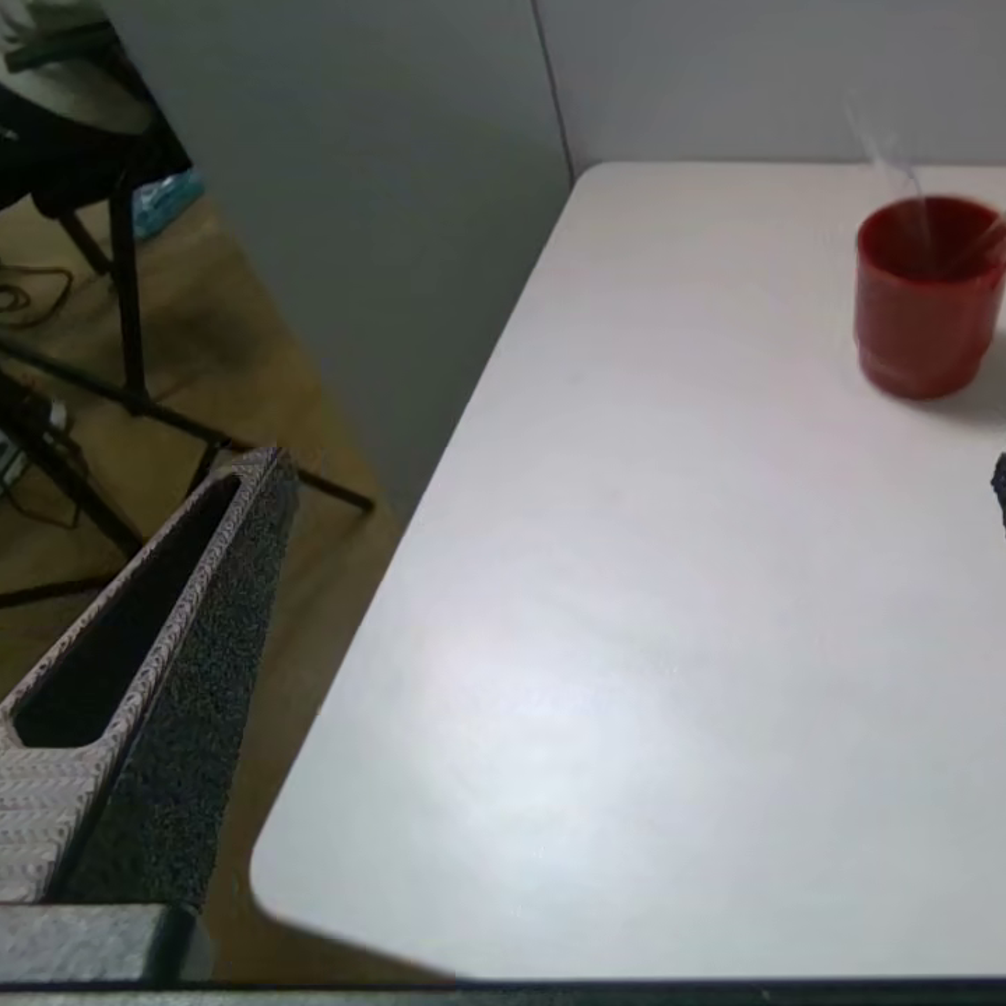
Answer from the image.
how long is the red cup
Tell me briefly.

That's around 11cm.

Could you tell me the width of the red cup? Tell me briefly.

Roughly 7cm.

